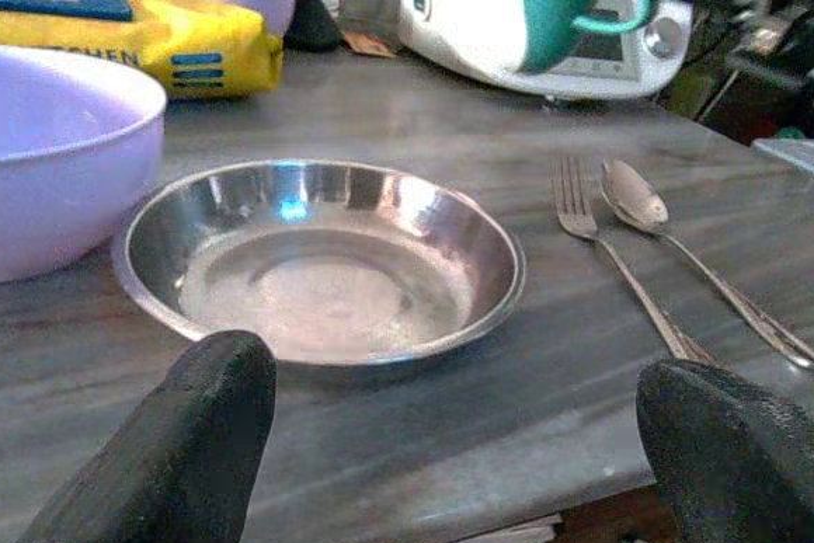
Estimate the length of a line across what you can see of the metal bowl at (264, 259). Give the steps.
True size ~ 15.1 cm
Endpoints: (113, 251), (523, 274)
Apparent size = sqrt((523 - 113)**2 + (274 - 251)**2) = 411 px
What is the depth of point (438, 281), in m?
0.26
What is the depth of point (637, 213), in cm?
34.3
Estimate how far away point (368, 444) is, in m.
0.18
